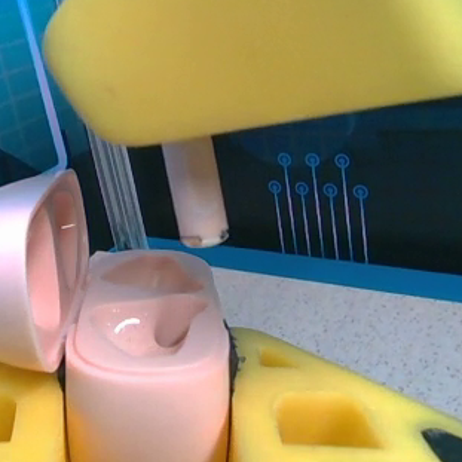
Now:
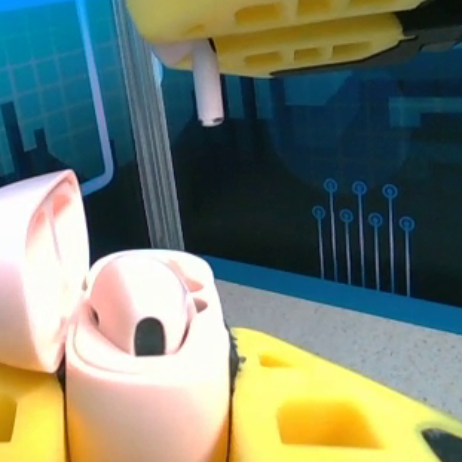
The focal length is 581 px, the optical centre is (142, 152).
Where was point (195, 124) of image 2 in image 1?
hidden
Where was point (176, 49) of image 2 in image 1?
moved
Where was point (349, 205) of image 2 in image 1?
[304, 178]
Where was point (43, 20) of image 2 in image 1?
out of view
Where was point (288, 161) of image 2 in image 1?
[241, 138]
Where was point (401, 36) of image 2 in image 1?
moved
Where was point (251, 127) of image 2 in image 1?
hidden
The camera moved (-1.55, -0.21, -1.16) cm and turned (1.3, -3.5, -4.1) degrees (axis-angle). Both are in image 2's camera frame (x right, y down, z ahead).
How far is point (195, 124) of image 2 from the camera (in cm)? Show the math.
Same point in image 1: hidden, so can't triangulate
Estimated depth: about 84.1 cm
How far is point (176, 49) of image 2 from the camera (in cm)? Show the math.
Same point in image 1: it moved, so can't triangulate
Estimated depth: about 14.0 cm
